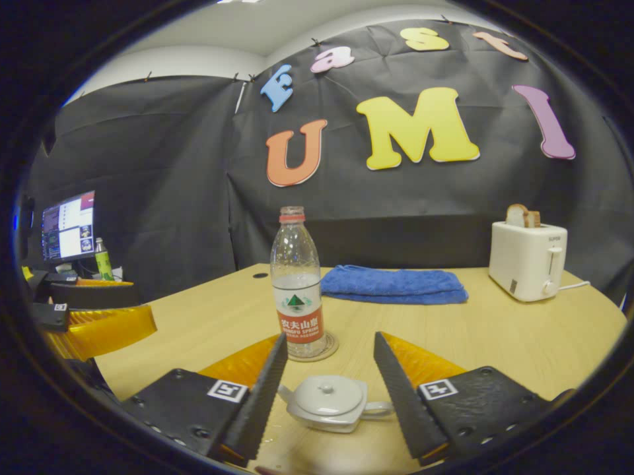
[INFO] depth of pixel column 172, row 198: 83 cm.
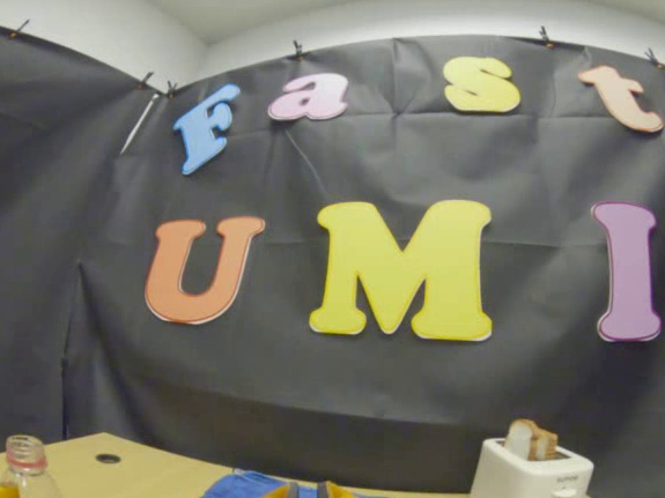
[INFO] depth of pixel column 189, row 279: 83 cm.
